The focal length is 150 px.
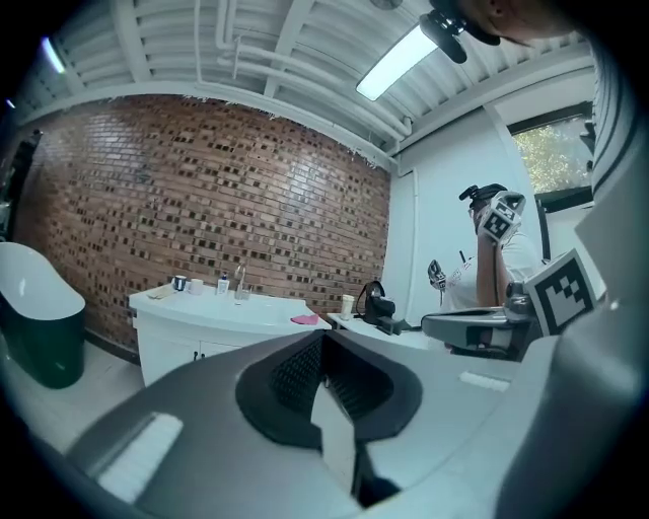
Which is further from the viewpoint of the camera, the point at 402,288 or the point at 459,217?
the point at 402,288

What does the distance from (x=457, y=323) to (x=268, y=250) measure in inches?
46.32

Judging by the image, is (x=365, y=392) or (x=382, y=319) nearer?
(x=365, y=392)

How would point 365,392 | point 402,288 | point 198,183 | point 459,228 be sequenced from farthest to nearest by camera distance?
point 402,288
point 459,228
point 198,183
point 365,392

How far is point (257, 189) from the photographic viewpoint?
3.599 ft

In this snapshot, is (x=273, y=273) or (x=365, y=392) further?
(x=273, y=273)

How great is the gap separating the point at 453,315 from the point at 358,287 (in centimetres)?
142.8

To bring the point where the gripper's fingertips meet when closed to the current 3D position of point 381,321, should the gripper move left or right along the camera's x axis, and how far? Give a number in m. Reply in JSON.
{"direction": "right", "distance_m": 0.382}

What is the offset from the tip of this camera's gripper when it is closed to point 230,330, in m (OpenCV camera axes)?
(-0.446, 0.285, 0.488)

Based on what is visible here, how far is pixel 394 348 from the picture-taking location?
7.4 centimetres

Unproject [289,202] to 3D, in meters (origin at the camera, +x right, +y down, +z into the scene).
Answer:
(-0.307, -0.465, 1.222)

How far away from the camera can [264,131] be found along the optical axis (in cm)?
110.3

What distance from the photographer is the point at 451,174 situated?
1.13 metres

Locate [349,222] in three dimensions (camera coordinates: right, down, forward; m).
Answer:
(0.231, -0.352, 1.497)

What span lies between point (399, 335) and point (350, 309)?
0.40m

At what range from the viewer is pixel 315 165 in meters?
1.34

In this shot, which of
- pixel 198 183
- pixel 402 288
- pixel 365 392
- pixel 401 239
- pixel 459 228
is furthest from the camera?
pixel 401 239

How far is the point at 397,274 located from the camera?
1.54 m

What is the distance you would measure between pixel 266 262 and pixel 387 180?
5.888ft

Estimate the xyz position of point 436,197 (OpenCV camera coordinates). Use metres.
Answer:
(1.086, -0.596, 1.260)

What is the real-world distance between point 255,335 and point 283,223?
2.787 feet

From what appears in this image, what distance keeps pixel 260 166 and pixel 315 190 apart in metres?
0.53

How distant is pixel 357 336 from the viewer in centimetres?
9.6

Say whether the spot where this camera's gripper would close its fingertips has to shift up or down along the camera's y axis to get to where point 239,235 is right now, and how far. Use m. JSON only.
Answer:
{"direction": "up", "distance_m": 0.216}

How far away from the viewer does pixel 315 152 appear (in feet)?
4.41

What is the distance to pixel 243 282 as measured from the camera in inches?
41.36

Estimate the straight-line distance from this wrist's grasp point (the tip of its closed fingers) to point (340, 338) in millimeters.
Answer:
18
